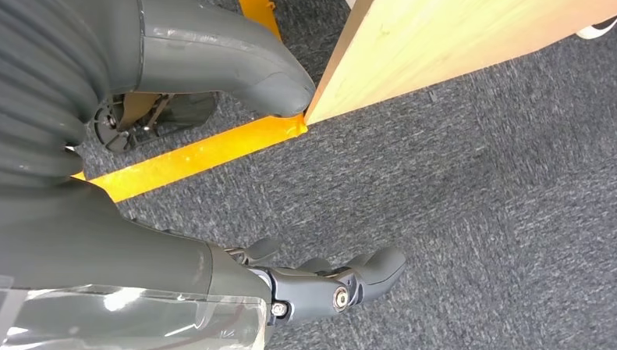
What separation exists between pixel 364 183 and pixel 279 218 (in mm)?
201

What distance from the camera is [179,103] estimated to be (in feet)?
2.242

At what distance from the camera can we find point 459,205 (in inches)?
29.90

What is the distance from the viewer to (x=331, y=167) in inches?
28.94

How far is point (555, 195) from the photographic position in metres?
0.778

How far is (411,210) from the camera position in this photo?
0.751m

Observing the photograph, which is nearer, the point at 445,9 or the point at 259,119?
the point at 445,9

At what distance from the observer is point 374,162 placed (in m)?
0.742

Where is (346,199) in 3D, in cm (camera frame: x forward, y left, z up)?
(73.9, -8.5, -5.4)

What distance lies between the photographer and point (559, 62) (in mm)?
775

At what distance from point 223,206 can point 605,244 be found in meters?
0.906

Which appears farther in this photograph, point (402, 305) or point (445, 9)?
point (402, 305)

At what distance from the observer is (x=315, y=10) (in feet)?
2.369

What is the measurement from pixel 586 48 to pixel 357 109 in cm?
58.0

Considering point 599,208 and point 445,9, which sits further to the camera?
point 599,208

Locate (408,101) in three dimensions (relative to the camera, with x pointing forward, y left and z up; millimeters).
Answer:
(745, -223, 162)

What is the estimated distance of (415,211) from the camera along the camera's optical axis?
75.2cm

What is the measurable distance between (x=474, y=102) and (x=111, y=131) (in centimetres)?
78.0

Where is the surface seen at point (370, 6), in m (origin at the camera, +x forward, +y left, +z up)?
(0.205, -0.038, 0.103)

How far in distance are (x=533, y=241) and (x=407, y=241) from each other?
0.307 metres

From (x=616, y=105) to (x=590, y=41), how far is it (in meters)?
0.168
